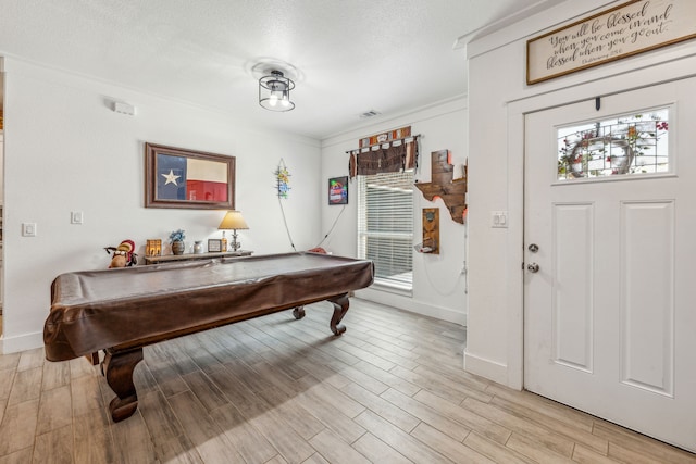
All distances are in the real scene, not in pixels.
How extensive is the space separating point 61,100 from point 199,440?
3.41 m

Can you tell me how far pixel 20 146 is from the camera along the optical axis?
8.82 ft

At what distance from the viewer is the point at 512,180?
2.14m

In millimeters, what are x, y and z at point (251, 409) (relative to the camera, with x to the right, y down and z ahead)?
(-622, 1146, 1894)

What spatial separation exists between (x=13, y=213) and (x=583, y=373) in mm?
4728

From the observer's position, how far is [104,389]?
2098 mm

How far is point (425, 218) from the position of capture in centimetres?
373

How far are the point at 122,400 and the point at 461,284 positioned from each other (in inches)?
126

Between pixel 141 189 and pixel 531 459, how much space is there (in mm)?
4161

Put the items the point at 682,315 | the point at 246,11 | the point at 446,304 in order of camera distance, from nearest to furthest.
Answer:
1. the point at 682,315
2. the point at 246,11
3. the point at 446,304

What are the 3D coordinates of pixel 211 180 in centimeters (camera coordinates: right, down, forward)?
(-182, -68, 391)

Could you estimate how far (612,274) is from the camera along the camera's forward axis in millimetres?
1775

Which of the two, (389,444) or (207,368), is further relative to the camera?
(207,368)

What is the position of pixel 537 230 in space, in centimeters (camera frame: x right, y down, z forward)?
(134, -1, 206)

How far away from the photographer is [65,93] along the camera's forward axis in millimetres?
2906

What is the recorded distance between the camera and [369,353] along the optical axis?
266 cm

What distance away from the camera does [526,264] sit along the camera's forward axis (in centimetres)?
211

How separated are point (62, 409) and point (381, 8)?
338 centimetres

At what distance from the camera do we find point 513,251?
2.14 meters

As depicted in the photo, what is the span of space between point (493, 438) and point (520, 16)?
2726 mm

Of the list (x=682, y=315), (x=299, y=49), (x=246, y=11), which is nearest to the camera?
(x=682, y=315)

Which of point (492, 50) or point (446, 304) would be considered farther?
point (446, 304)
